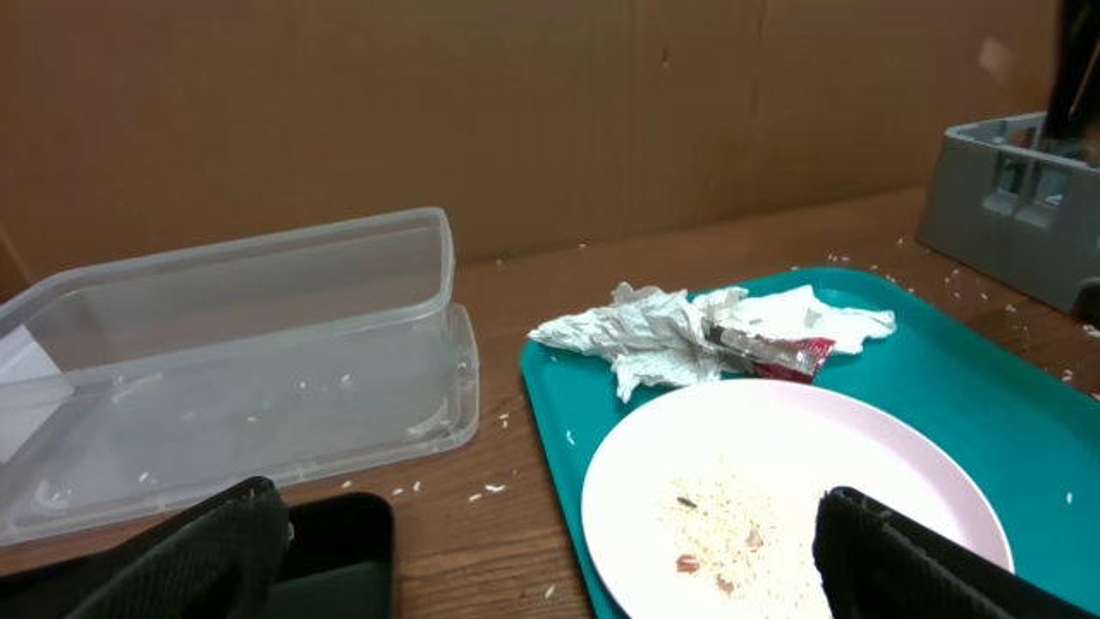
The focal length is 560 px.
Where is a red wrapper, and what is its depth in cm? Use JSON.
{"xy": [774, 360], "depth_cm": 34.6}
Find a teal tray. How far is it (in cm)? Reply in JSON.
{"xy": [1014, 423], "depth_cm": 32.1}
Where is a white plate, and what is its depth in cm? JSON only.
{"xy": [784, 422], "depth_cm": 32.4}
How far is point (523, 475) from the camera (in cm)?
33.4
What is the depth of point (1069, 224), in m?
0.401
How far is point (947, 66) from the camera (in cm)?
60.5
